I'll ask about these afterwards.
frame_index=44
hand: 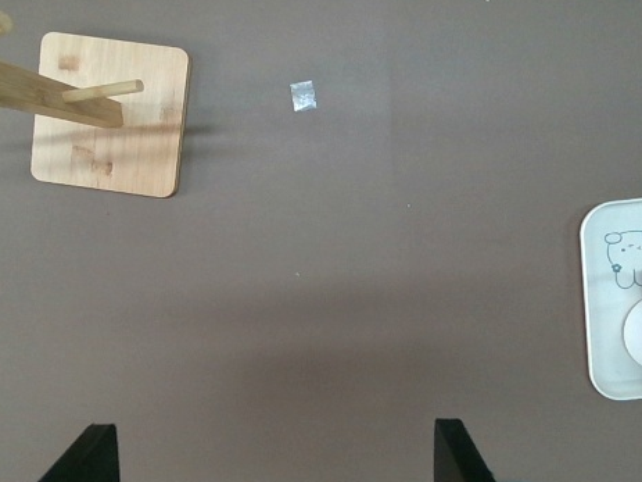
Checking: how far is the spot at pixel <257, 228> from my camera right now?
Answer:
0.586 meters
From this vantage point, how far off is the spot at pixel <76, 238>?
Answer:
0.592 meters
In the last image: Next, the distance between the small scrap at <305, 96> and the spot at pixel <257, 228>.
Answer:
0.151 meters
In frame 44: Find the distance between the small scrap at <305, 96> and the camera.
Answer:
0.570 meters
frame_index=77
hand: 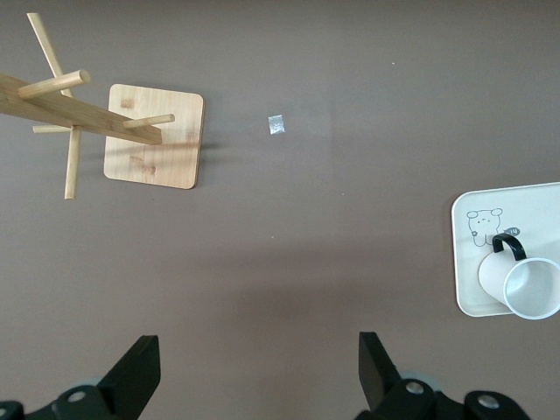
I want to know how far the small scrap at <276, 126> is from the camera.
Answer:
0.570 meters
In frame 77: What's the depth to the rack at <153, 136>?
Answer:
0.541 meters
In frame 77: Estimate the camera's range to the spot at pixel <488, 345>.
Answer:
0.593 meters
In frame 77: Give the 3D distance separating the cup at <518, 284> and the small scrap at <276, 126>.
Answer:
0.486 meters
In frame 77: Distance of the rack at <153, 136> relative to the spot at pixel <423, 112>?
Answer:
0.443 meters
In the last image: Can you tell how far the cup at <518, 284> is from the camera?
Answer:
0.566 meters
